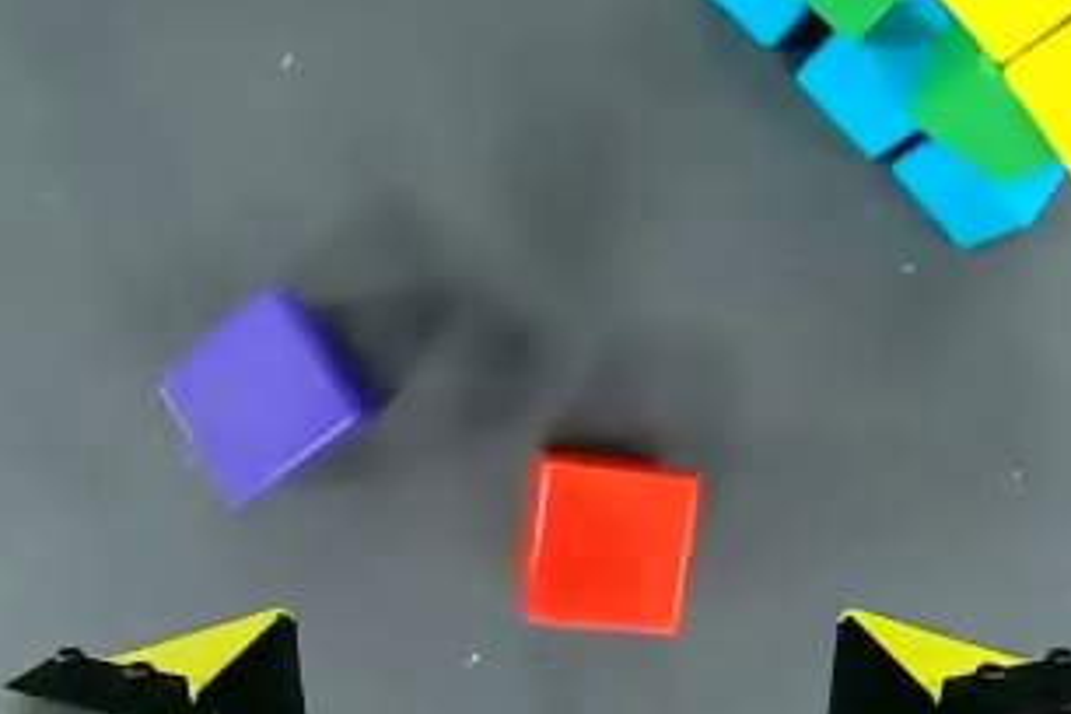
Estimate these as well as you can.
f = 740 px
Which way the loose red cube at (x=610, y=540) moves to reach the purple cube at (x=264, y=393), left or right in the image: left.
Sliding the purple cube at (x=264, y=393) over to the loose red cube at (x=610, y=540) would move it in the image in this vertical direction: down.
